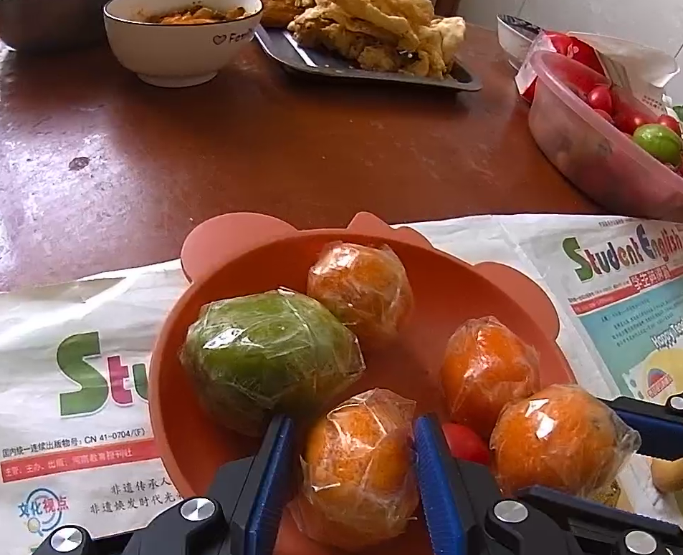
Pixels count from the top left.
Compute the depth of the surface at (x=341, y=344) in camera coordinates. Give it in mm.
131mm
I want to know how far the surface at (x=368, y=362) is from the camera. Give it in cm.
16.7cm
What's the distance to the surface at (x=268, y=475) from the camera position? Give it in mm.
90mm
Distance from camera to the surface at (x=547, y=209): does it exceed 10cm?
yes
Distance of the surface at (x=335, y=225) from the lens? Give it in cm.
22.3cm
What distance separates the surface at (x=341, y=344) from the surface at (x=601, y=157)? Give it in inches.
11.2in
